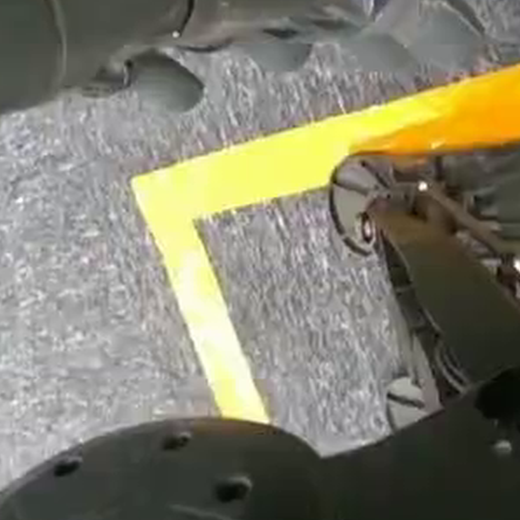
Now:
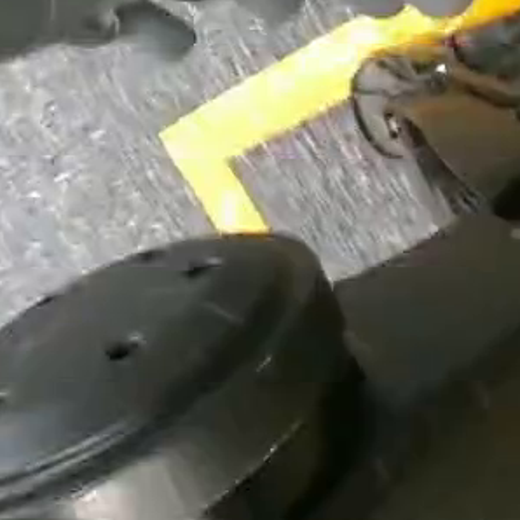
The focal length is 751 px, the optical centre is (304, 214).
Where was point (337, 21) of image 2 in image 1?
[327, 112]
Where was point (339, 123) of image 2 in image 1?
[312, 207]
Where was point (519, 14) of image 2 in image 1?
[502, 147]
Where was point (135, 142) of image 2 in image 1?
[104, 182]
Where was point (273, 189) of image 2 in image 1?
[234, 255]
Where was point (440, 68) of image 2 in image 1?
[421, 186]
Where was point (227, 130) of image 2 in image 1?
[200, 190]
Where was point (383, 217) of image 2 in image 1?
[337, 302]
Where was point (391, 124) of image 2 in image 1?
[365, 228]
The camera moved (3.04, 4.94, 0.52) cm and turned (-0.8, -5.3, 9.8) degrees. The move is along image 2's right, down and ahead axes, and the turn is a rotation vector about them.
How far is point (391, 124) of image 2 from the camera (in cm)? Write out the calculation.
In image 1: (365, 228)
Lens distortion: small
Without the rotation = (365, 228) rotated by (0.8, 5.3, -9.8) degrees = (436, 201)
Disparity in y = 201 - 124 = 77 px
Pixels from centre = 201 - 214 = -13 px
Depth = (focal length * move down - pixels from centre * move ahead) / disparity = (751 * 4.94 - (-13) * 0.52) / 77 = (3709.94 - (-6.76)) / 77 = 3716.7 / 77 = 48.3 cm
